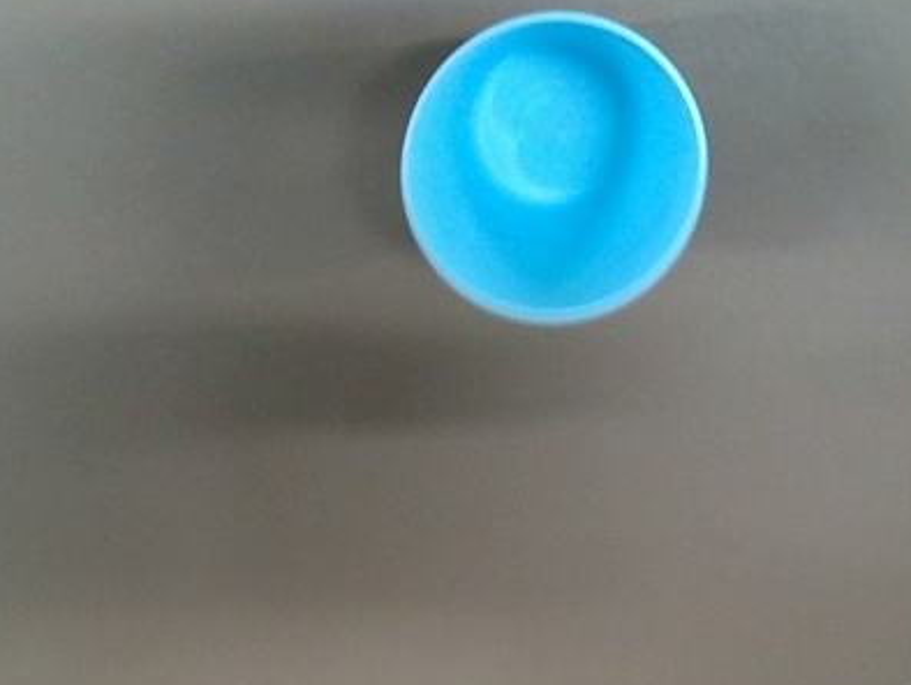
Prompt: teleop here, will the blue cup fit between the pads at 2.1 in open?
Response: no

